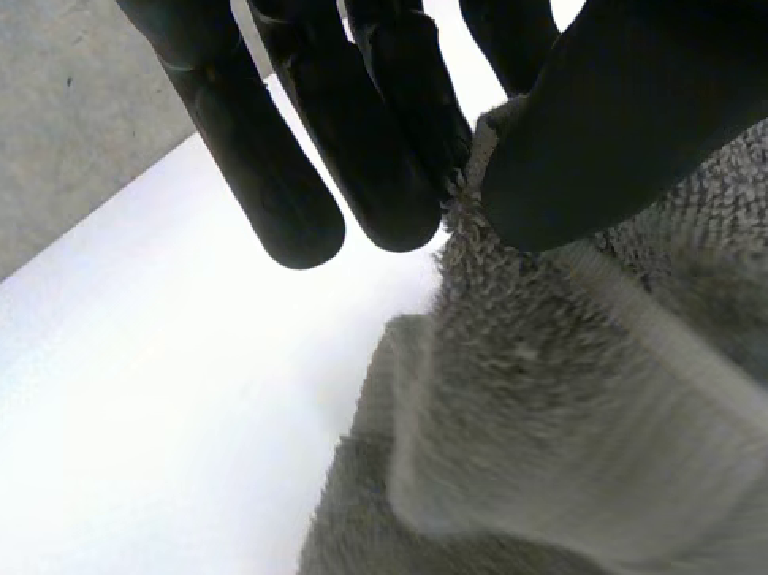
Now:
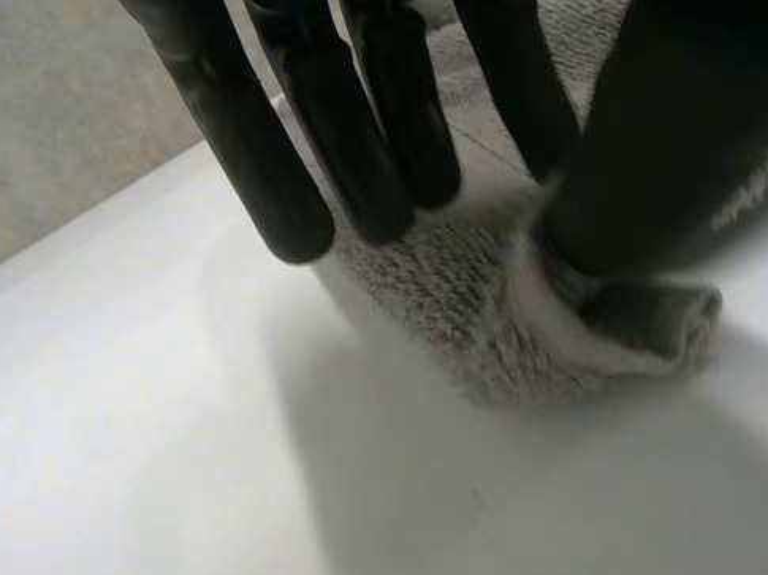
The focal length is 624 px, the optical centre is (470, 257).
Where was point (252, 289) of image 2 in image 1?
[174, 408]
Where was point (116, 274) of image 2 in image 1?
[26, 391]
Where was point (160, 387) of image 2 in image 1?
[105, 523]
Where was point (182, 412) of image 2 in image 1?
[134, 550]
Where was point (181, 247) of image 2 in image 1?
[90, 358]
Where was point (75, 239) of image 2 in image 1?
out of view
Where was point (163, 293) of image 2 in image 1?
[84, 415]
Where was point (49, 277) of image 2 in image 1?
out of view
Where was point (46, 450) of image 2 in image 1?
out of view
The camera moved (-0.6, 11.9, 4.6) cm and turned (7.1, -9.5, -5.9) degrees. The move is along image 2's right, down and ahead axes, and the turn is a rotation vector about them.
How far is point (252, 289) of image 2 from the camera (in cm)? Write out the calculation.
Same point in image 1: (174, 408)
Lens distortion: small
With the camera's turn undone = (174, 408) rotated by (-7.1, 9.5, 5.9) degrees = (268, 454)
Parallax in y = 454 - 289 = 165 px
Pixels from centre = 454 - 257 = 197 px
Depth = (focal length × move down - pixels from centre × move ahead) / parallax = (624 × 11.9 - 197 × 4.6) / 165 = (7425.6 - 906.2) / 165 = 6519.4 / 165 = 39.5 cm
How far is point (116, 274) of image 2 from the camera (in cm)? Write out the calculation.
Same point in image 1: (26, 391)
Lens distortion: small
With the camera's turn undone = (26, 391) rotated by (-7.1, 9.5, 5.9) degrees = (143, 418)
Parallax in y = 418 - 274 = 144 px
Pixels from centre = 418 - 257 = 161 px
Depth = (focal length × move down - pixels from centre × move ahead) / parallax = (624 × 11.9 - 161 × 4.6) / 144 = (7425.6 - 740.6) / 144 = 6685 / 144 = 46.4 cm
